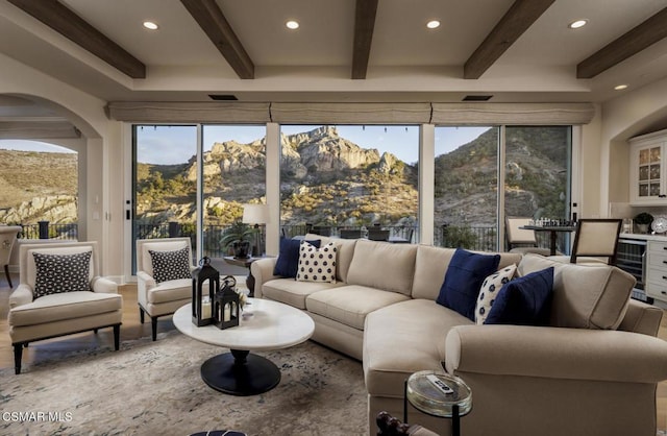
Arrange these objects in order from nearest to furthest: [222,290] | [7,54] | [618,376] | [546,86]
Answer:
[618,376]
[222,290]
[7,54]
[546,86]

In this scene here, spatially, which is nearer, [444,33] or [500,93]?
[444,33]

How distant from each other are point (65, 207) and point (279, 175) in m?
4.64

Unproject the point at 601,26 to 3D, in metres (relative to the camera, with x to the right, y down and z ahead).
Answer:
(2.56, -1.82, 3.21)

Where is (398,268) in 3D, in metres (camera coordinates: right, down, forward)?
(0.56, 0.44, 2.91)

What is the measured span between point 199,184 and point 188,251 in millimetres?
1724

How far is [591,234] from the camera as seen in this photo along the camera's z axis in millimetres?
3465

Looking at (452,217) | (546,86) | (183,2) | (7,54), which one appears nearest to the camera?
(183,2)

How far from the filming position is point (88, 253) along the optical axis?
298 cm

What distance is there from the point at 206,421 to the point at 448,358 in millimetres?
1312

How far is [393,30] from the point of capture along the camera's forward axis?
336cm

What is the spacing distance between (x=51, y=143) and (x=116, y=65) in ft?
11.4

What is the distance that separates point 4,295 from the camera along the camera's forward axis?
4391 mm

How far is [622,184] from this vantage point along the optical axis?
184 inches

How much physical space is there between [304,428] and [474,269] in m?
1.42

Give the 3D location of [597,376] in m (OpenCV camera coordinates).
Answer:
(1.12, 0.67, 1.43)

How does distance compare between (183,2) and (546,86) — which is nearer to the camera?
(183,2)

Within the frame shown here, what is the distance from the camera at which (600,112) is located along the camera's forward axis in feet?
15.5

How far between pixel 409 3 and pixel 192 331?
3.07 metres

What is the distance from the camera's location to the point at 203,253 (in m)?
5.09

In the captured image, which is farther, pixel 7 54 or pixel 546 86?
pixel 546 86

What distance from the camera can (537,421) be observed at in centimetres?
148

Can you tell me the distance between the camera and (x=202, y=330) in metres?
2.08
